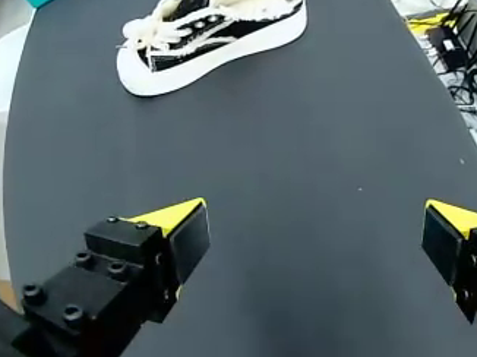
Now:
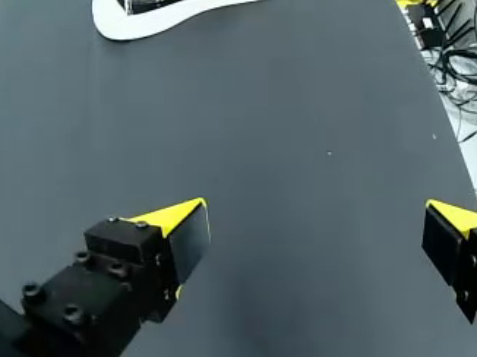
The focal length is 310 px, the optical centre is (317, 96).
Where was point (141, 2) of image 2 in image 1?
[163, 58]
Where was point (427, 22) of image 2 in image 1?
[448, 44]
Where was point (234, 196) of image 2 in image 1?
[270, 238]
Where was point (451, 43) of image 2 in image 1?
[474, 61]
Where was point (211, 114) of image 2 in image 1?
[241, 161]
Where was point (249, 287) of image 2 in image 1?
[289, 323]
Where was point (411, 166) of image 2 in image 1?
[441, 192]
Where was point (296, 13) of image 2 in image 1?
[314, 56]
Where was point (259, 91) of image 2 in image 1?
[286, 135]
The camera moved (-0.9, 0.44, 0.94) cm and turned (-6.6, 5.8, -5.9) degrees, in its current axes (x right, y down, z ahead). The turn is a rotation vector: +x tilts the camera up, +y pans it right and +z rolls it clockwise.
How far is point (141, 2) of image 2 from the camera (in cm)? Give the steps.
In image 1: (163, 58)
Lens distortion: too large to triangulate
Depth ~ 29.2 cm
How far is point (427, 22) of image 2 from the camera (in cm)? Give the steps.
In image 1: (448, 44)
Lens distortion: too large to triangulate
Depth ~ 120.3 cm
